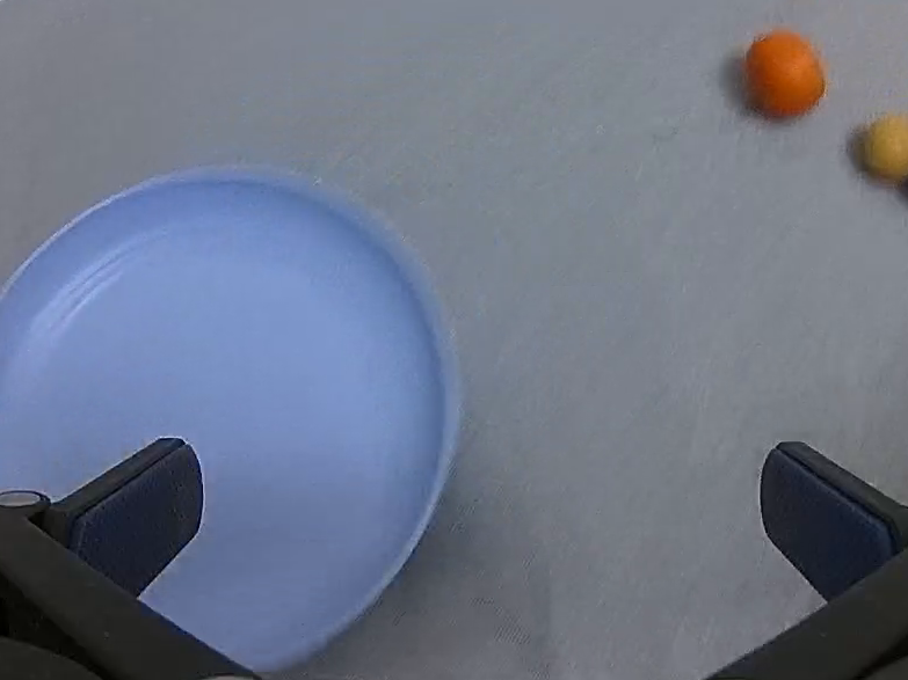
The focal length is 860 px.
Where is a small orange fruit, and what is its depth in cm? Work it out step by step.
Location: (786, 75)
Endpoints: (763, 34), (802, 113)
Size in pixels = √((802 - 763)² + (113 - 34)²) = 88 px
True size ≈ 3.7 cm
Distance = focal length × true size / size in pixels = 860 × 3.7 / 88 = 36.2 cm
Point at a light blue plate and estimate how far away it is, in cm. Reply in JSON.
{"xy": [232, 311], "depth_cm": 31.9}
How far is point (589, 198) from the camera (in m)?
0.342
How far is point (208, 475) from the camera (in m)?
0.289
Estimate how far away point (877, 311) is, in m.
0.307
